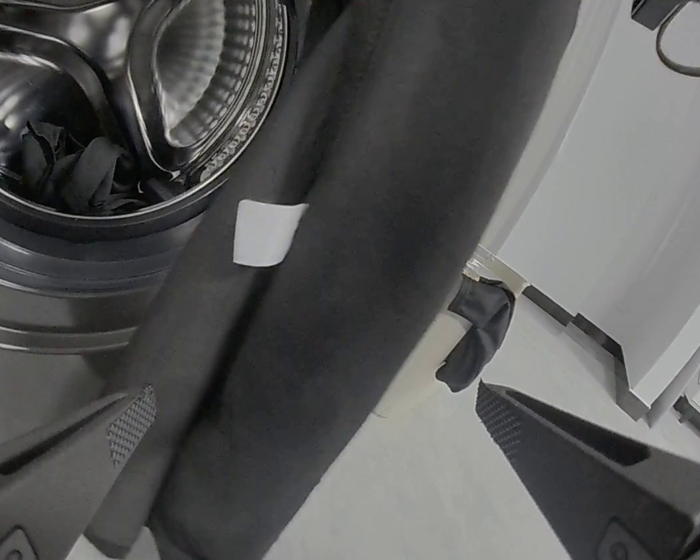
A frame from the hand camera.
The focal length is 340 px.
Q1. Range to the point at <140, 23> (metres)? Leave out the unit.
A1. 0.30

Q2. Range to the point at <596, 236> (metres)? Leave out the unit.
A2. 2.02

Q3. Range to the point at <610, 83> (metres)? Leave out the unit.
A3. 1.79

